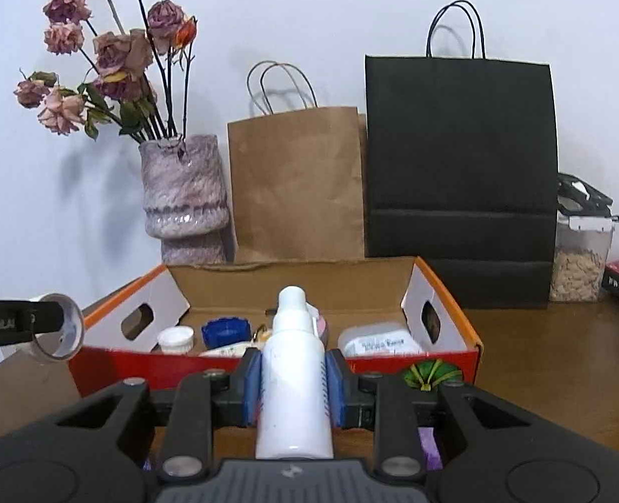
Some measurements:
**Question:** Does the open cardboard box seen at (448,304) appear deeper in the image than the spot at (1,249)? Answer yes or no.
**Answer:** no

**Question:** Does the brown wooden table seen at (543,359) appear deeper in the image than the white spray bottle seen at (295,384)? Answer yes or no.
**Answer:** yes

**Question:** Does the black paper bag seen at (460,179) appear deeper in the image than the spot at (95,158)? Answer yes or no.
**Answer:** no

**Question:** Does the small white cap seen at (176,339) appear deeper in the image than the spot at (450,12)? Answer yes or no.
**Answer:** no

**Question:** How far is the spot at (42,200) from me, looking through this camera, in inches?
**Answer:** 28.6

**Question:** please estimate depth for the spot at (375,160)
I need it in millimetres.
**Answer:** 454

